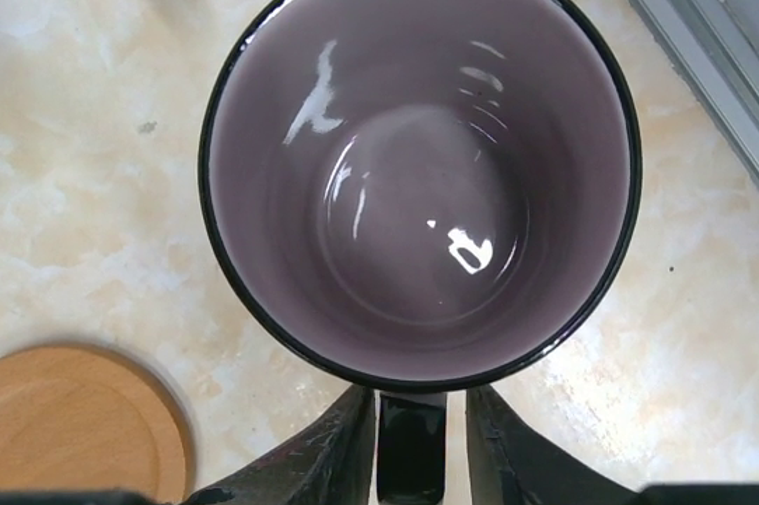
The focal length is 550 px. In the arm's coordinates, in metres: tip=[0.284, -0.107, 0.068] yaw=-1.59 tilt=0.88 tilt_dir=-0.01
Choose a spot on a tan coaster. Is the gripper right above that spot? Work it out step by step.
Tan coaster: pixel (83, 418)
Where the gripper would land: (423, 392)
Gap right in the image ≈ -0.123 m
Gap up in the image ≈ -0.017 m
Image right, in the arm's axes = (cos(yaw), sin(yaw)) = (cos(-1.59), sin(-1.59)) = (-0.019, -1.000)
Image up, in the arm's axes = (-sin(yaw), cos(yaw)) = (1.000, -0.019)
Move = gap right × image right + gap up × image up = -0.123 × (-0.019, -1.000) + (-0.017) × (1.000, -0.019) = (-0.015, 0.123) m
New position = tip + move = (0.284, -0.107) + (-0.015, 0.123) = (0.269, 0.016) m
Length of the move = √((-0.015)² + 0.123²) = 0.124 m
Lined up (within 0.02 m)? 0.124 ≥ 0.02, so no
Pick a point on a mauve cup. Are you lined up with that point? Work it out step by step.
Mauve cup: pixel (423, 174)
Where the gripper would land: (423, 392)
Gap right in the image ≈ 0.000 m
Gap up in the image ≈ 0.059 m
Image right, in the arm's axes = (cos(yaw), sin(yaw)) = (cos(-1.59), sin(-1.59)) = (-0.019, -1.000)
Image up, in the arm's axes = (-sin(yaw), cos(yaw)) = (1.000, -0.019)
Move = gap right × image right + gap up × image up = 0.000 × (-0.019, -1.000) + 0.059 × (1.000, -0.019) = (0.059, -0.001) m
New position = tip + move = (0.284, -0.107) + (0.059, -0.001) = (0.343, -0.108) m
Length of the move = √(0.059² + (-0.001)²) = 0.059 m
Lined up (within 0.02 m)? 0.059 ≥ 0.02, so no
